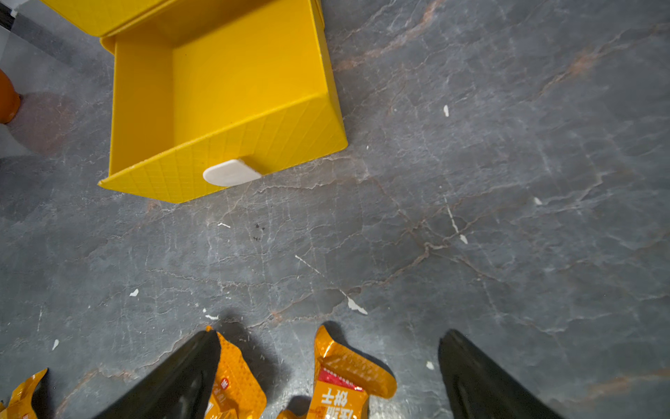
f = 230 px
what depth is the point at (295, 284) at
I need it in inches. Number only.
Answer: 7.2
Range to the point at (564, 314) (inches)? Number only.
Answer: 5.2
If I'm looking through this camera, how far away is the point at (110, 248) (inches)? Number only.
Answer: 10.1
